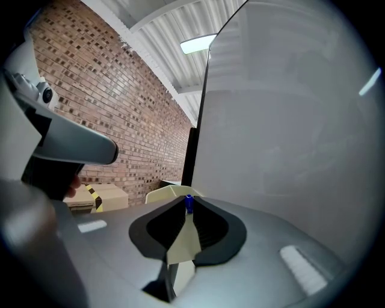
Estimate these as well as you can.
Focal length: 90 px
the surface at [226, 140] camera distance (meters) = 0.20
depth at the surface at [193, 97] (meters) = 2.48
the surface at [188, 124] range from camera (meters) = 2.76
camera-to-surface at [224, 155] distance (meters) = 0.20
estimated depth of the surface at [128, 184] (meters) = 1.09
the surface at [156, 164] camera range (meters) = 1.63
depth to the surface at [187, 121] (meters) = 2.67
